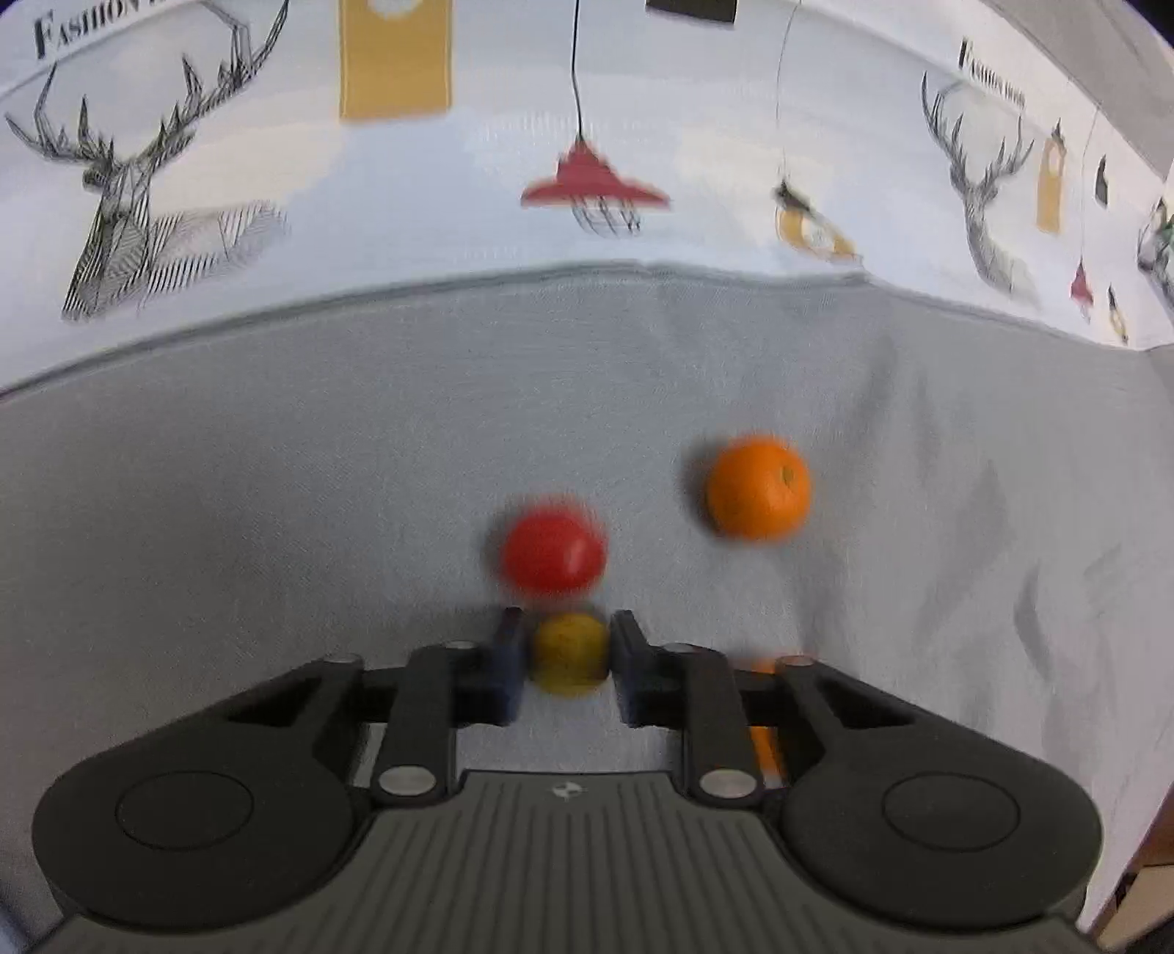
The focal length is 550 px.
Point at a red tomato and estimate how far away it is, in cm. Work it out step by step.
Location: (556, 548)
Opposite edges: (502, 549), (606, 549)
Apparent size = 606 - 502 = 104 px
Actual size ≈ 3.1 cm
Distance from the camera = focal length * actual size / apparent size = 550 * 3.1 / 104 = 16.4 cm
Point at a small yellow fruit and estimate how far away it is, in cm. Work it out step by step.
Location: (569, 650)
Opposite edges: (570, 613), (570, 696)
Apparent size = 696 - 613 = 83 px
Actual size ≈ 2.2 cm
Distance from the camera = focal length * actual size / apparent size = 550 * 2.2 / 83 = 14.6 cm
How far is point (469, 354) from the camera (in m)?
0.19
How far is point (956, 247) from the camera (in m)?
0.33
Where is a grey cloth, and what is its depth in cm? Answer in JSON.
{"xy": [226, 508], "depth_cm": 15.6}
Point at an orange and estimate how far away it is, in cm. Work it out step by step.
Location: (760, 485)
Opposite edges: (758, 435), (758, 540)
Apparent size = 540 - 435 = 105 px
Actual size ≈ 3.6 cm
Distance from the camera = focal length * actual size / apparent size = 550 * 3.6 / 105 = 18.9 cm
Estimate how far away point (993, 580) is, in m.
0.20
